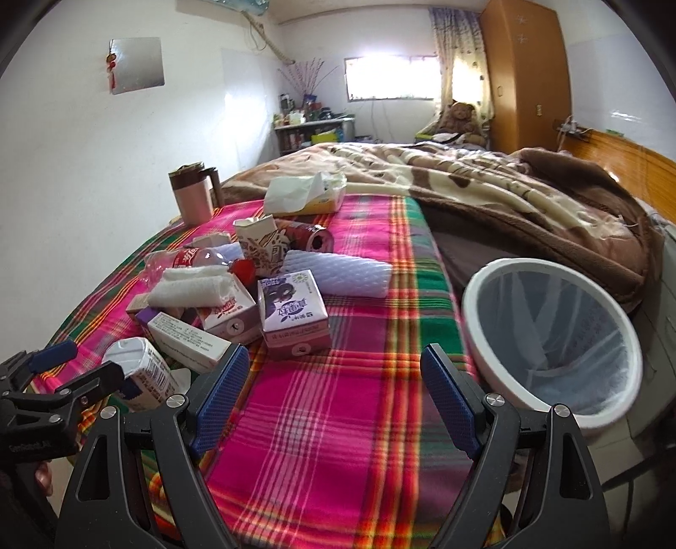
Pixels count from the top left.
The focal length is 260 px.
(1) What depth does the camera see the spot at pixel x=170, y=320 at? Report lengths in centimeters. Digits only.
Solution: 20.4
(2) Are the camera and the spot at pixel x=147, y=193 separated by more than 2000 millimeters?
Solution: no
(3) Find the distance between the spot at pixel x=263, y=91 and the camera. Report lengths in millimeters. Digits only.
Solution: 1924
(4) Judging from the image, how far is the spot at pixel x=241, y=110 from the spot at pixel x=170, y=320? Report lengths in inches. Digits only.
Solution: 85.8
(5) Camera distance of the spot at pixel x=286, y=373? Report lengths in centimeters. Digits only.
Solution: 19.1
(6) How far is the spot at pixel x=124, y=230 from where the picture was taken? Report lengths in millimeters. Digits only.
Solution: 1019
